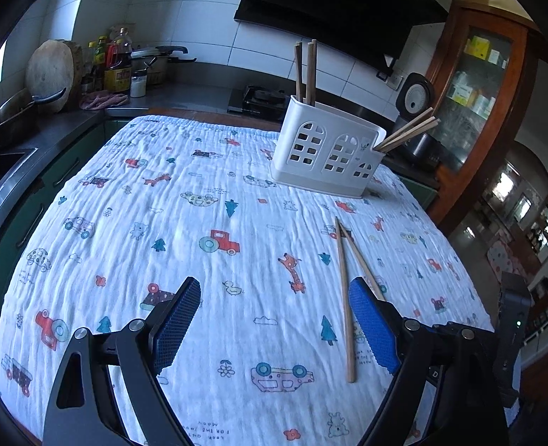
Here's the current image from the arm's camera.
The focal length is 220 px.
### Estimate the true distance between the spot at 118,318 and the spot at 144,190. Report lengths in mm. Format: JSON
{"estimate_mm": 182}

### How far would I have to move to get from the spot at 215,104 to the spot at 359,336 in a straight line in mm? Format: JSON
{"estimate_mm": 779}

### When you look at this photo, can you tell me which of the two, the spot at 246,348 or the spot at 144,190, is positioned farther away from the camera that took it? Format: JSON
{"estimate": "spot at 144,190"}

